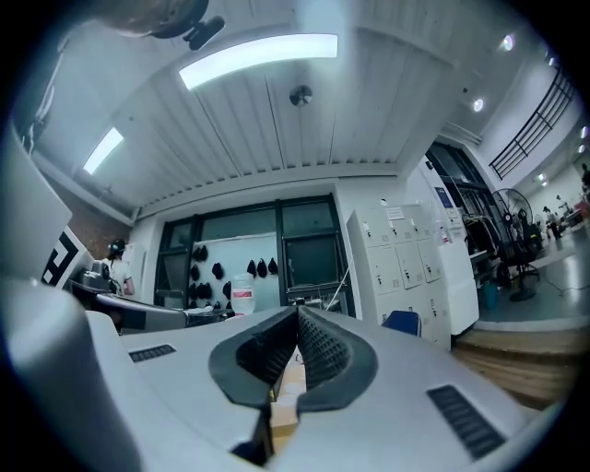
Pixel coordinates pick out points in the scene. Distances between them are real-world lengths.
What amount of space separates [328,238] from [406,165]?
209.7 centimetres

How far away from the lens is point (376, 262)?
1382 mm

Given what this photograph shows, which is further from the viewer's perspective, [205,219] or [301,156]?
[205,219]

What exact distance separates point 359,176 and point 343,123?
1.060 m

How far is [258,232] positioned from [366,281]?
79.45 inches

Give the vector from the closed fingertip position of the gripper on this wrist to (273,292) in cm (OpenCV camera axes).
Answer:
(-41.2, 86.1, 211.5)

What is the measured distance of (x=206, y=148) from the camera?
5.863 ft

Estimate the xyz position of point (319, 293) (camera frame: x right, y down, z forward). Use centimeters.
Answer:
(33.4, 89.0, 212.9)

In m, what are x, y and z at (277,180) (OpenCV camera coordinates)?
(-0.376, -1.059, 2.441)

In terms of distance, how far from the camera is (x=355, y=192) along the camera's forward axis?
7.667ft

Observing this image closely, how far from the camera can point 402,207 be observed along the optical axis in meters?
1.586

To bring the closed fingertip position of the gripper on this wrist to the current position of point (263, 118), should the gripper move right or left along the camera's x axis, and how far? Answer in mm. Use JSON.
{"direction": "left", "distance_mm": 470}

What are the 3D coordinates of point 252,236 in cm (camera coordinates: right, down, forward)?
(-88.5, -2.7, 259.4)

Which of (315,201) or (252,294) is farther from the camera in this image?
(315,201)

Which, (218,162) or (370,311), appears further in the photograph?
(218,162)

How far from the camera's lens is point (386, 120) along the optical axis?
1555mm

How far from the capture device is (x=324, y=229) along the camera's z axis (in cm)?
245.1

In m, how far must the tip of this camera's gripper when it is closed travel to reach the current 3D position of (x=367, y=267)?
1.561

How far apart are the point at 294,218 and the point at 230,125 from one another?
1.903 meters

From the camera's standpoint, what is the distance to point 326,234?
2429 mm

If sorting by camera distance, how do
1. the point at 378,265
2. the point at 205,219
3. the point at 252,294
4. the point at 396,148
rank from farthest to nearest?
the point at 205,219
the point at 396,148
the point at 252,294
the point at 378,265

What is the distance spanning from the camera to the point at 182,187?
2435 millimetres

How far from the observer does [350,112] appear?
1508 millimetres

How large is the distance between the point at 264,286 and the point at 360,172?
8.889ft

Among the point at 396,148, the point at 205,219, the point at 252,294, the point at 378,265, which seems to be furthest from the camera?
the point at 205,219

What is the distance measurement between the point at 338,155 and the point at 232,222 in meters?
2.446

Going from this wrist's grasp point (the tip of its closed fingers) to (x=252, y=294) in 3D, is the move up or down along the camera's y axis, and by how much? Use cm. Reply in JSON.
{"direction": "down", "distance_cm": 65.6}
